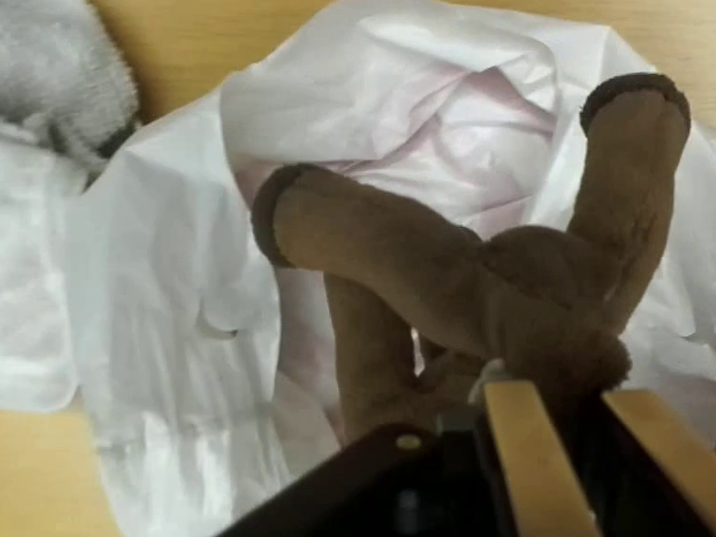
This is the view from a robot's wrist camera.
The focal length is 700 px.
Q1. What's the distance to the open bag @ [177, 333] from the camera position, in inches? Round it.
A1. 12 in

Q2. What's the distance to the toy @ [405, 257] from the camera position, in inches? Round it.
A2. 6 in

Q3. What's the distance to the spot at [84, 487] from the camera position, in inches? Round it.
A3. 17 in

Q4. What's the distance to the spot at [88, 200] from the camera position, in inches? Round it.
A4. 12 in

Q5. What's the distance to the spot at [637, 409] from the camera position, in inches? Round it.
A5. 5 in

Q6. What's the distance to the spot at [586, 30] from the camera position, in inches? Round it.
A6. 12 in

